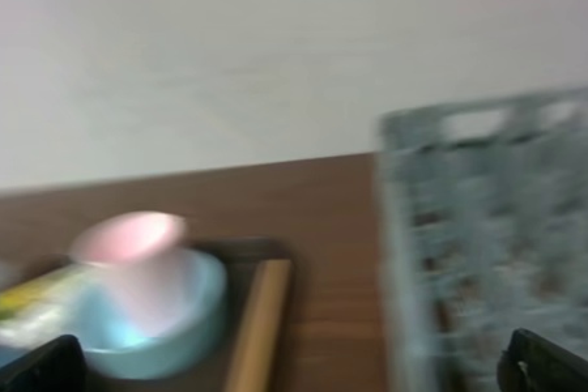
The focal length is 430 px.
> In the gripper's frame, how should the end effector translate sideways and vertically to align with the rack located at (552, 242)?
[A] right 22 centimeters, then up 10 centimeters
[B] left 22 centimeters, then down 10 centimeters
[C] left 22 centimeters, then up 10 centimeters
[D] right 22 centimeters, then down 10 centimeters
[D]
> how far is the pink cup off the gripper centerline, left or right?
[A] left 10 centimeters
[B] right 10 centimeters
[A]
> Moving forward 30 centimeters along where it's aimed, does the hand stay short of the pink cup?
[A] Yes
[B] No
[B]
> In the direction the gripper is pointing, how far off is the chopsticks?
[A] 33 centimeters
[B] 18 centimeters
[B]
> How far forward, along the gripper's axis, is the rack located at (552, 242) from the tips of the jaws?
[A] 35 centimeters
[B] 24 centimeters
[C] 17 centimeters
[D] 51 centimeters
[B]
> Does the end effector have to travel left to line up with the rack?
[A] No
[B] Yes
[A]
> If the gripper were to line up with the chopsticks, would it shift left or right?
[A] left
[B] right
[A]
